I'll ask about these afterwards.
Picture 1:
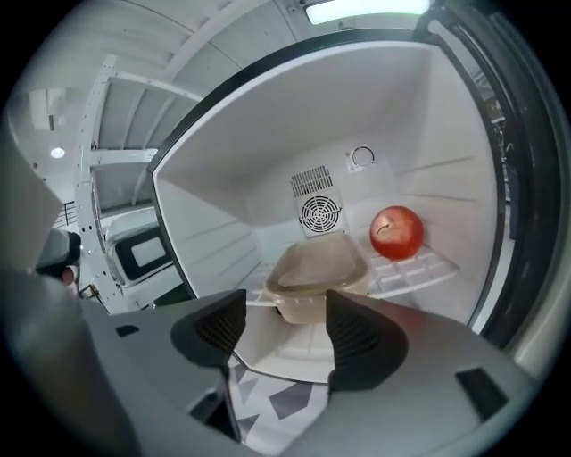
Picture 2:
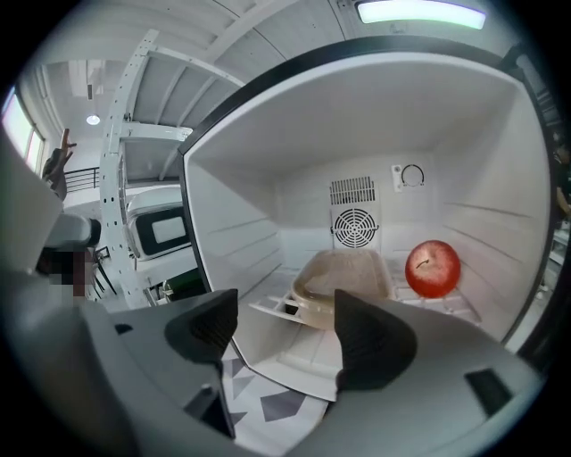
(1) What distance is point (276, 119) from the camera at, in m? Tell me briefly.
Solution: Depth: 0.105 m.
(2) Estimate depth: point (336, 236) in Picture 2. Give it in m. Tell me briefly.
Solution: Somewhere near 0.274 m.
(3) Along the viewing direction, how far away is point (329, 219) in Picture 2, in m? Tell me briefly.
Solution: The depth is 0.278 m.
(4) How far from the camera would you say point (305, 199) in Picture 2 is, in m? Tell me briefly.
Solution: Point (305, 199) in Picture 2 sits about 0.293 m away.
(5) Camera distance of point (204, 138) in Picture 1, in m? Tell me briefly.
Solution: About 0.124 m.
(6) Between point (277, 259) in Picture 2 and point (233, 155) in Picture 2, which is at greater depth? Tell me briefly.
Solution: Looks like point (277, 259) in Picture 2.
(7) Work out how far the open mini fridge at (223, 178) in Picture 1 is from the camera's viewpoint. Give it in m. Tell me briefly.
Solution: It's about 0.266 m away.
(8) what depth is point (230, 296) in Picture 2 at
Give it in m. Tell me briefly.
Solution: Maybe 0.073 m.
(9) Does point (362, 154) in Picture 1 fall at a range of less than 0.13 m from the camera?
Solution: Nope.
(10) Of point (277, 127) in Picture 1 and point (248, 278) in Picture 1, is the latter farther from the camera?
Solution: Yep.
